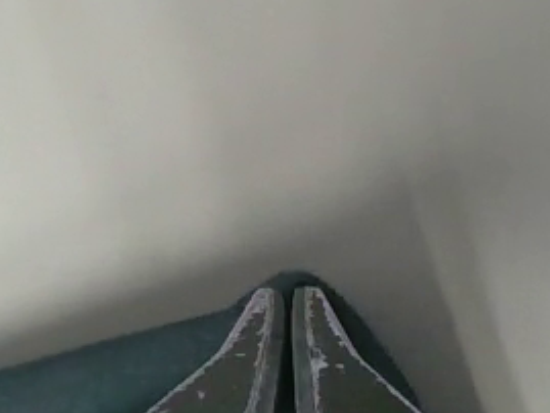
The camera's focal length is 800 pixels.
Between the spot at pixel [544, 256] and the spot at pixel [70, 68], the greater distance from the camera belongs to the spot at pixel [70, 68].
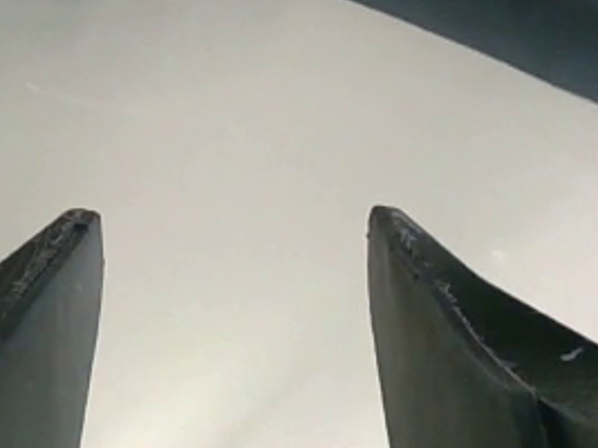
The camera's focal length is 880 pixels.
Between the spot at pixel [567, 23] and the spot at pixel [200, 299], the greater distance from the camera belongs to the spot at pixel [200, 299].
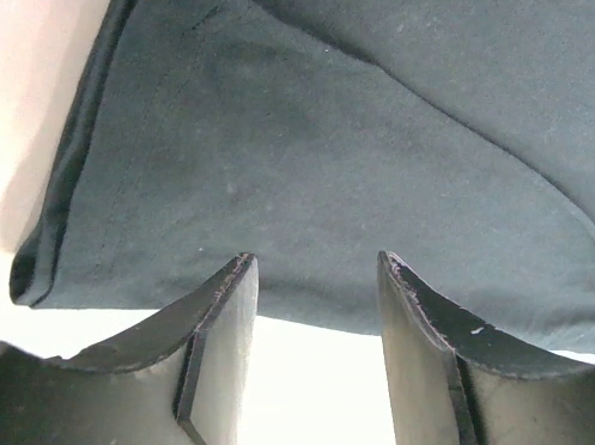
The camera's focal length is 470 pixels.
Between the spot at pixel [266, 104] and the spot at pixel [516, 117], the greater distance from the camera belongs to the spot at pixel [516, 117].
